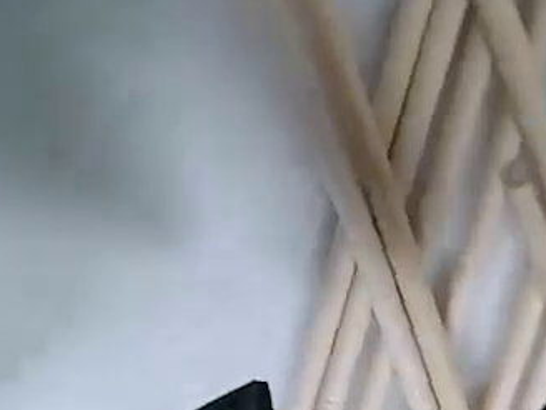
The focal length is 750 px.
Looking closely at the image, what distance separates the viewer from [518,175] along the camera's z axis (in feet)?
0.460

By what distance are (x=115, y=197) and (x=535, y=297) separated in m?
0.085

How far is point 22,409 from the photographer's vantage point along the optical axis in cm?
14.7

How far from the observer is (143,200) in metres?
0.137

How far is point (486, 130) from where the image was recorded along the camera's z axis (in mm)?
138

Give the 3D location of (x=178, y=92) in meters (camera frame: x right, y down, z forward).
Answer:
(-0.016, -0.019, 0.131)

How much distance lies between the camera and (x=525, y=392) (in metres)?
0.157

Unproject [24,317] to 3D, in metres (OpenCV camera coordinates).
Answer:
(-0.046, 0.021, 0.141)

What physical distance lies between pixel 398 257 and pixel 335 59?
38 millimetres

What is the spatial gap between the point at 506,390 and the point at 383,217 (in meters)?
0.050

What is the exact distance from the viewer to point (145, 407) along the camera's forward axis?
0.150 m

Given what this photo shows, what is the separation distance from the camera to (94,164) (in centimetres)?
13.4

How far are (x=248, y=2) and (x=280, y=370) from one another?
71 mm

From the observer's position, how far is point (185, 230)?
139mm

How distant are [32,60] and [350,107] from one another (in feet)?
0.176

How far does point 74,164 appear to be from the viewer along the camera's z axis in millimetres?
133

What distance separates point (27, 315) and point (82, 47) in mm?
50

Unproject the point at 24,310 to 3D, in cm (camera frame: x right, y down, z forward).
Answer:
(-4.6, 2.0, 14.1)
